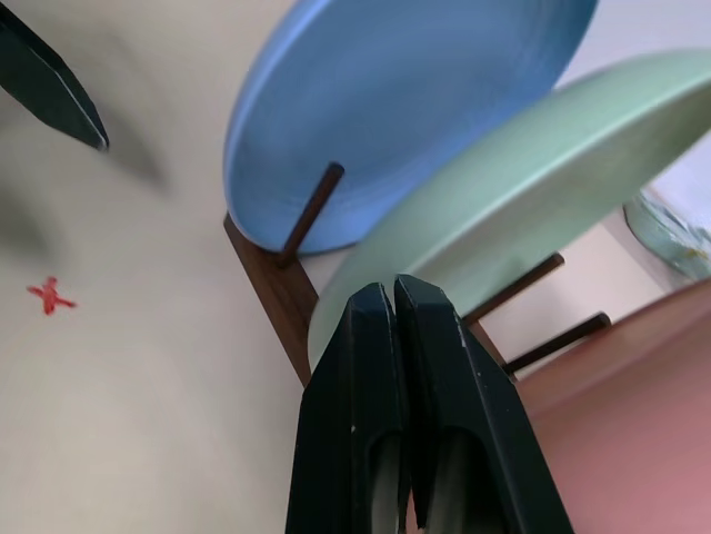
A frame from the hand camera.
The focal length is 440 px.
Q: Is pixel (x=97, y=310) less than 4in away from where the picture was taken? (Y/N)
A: N
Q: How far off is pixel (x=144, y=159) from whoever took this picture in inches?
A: 10.1in
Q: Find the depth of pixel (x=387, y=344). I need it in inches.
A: 2.8in
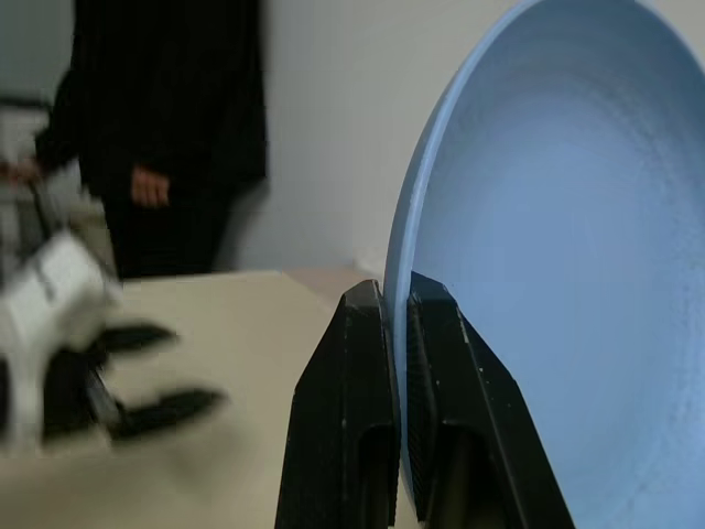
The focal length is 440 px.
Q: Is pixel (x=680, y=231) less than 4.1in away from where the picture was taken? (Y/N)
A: N
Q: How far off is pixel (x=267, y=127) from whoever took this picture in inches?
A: 42.1in
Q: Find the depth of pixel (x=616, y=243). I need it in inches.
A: 6.3in
